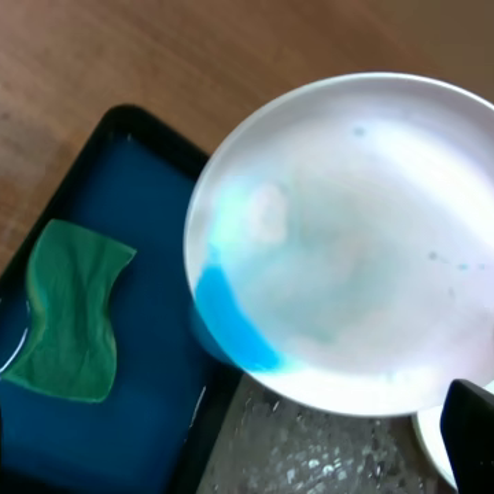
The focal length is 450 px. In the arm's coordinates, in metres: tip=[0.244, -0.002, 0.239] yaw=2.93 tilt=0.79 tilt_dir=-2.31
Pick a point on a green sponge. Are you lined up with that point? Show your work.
Green sponge: at (69, 314)
Where the gripper would land if it went straight down: (62, 359)
Offset right in the image ~ 0.002 m
Offset up in the image ~ 0.030 m
Image right, in the arm's axes = (cos(yaw), sin(yaw)) = (cos(2.93), sin(2.93)) = (-0.978, 0.210)
Image up, in the arm's axes = (-sin(yaw), cos(yaw)) = (-0.210, -0.978)
Move = offset right * image right + offset up * image up = 0.002 * (-0.978, 0.210) + 0.030 * (-0.210, -0.978) = (-0.008, -0.029) m
Target = tip + move = (0.244, -0.002) + (-0.008, -0.029) = (0.236, -0.031) m
Distance to move = sqrt((-0.008)**2 + (-0.029)**2) = 0.030 m
Lined up (within 0.02 m)? 0.030 >= 0.02, so no
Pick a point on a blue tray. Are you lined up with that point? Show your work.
Blue tray: at (147, 179)
Where the gripper would land if it went straight down: (62, 359)
Offset right in the image ~ 0.059 m
Offset up in the image ~ 0.145 m
Image right, in the arm's axes = (cos(yaw), sin(yaw)) = (cos(2.93), sin(2.93)) = (-0.978, 0.210)
Image up, in the arm's axes = (-sin(yaw), cos(yaw)) = (-0.210, -0.978)
Move = offset right * image right + offset up * image up = 0.059 * (-0.978, 0.210) + 0.145 * (-0.210, -0.978) = (-0.088, -0.129) m
Target = tip + move = (0.244, -0.002) + (-0.088, -0.129) = (0.156, -0.131) m
Distance to move = sqrt((-0.088)**2 + (-0.129)**2) = 0.156 m
Lined up (within 0.02 m)? 0.156 >= 0.02, so no
